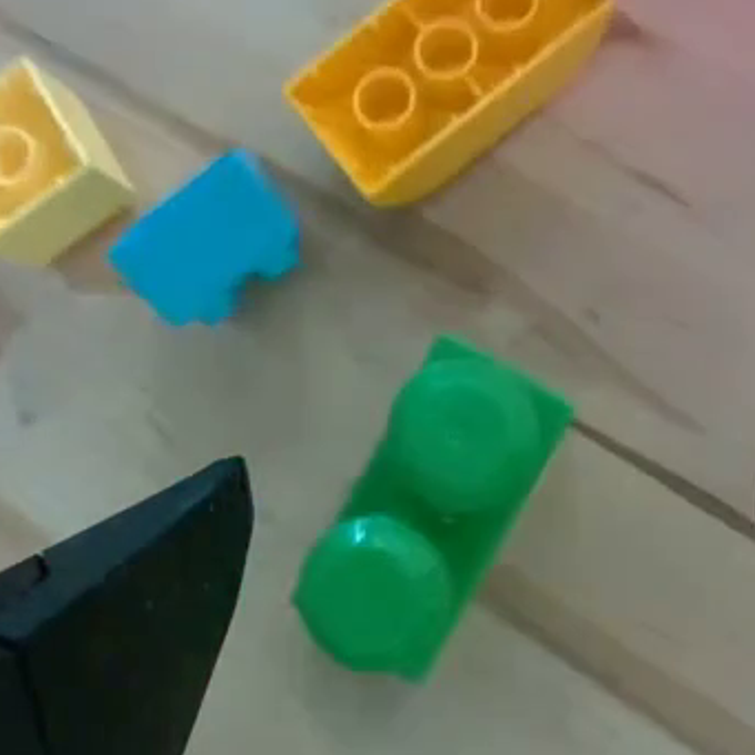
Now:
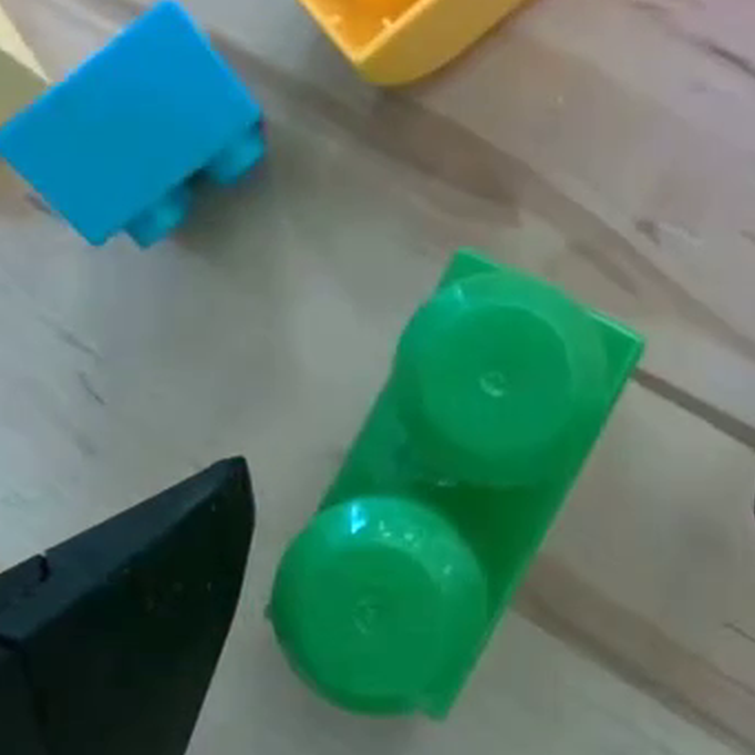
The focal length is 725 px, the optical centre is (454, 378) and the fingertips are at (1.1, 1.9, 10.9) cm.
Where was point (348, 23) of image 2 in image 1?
[363, 168]
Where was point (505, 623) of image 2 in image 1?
[470, 613]
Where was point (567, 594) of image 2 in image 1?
[524, 596]
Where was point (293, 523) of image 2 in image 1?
[313, 534]
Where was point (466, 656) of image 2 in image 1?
[435, 634]
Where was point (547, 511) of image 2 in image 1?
[498, 531]
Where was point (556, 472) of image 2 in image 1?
[500, 501]
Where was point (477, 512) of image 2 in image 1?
[451, 530]
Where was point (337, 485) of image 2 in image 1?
[348, 507]
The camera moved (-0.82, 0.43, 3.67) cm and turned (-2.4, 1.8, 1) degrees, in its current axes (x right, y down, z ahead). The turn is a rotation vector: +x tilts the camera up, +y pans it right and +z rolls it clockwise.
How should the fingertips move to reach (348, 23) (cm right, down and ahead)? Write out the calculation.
In image 1: (363, 168)
Lens distortion: small
Corrected for the turn = (363, 168) rotated by (2.4, -1.8, -1) degrees = (334, 135)
Disparity in y = 135 - 23 = 112 px
Pixels from centre = 135 - 378 = -243 px
Depth = (focal length * move down - pixels from centre * move ahead) / disparity = (725 * 0.43 - (-243) * 3.67) / 112 = (311.75 - (-891.81)) / 112 = 1203.56 / 112 = 10.7 cm
Right of the camera = (x - centre x) * depth / focal length = (348 - 454) * 10.7 / 725 = -1.6 cm
Down from the camera = (y - centre y) * depth / focal length = (23 - 378) * 10.7 / 725 = -5.2 cm
Offset = (right, down, depth) - fingertips = (-1.6, -5.2, 10.7) - (1.1, 1.9, 10.9) = (-2.7, -7.1, -0.2) cm
Between the fingers? no
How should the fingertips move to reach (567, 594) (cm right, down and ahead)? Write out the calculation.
In image 1: (524, 596)
Lens distortion: small
Corrected for the turn = (524, 596) rotated by (2.4, -1.8, -1) degrees = (504, 562)
Disparity in x = 504 - 567 = -63 px
Pixels from centre = 504 - 454 = 50 px
Depth = (focal length * move right - pixels from centre * move ahead) / disparity = (725 * (-0.82) - 50 * 3.67) / (-63) = (-594.5 - 183.5) / (-63) = -778 / (-63) = 12.3 cm
Right of the camera = (x - centre x) * depth / focal length = (567 - 454) * 12.3 / 725 = 1.9 cm
Down from the camera = (y - centre y) * depth / focal length = (594 - 378) * 12.3 / 725 = 3.7 cm
Offset = (right, down, depth) - fingertips = (1.9, 3.7, 12.3) - (1.1, 1.9, 10.9) = (0.8, 1.8, 1.4) cm
Between the fingers? no
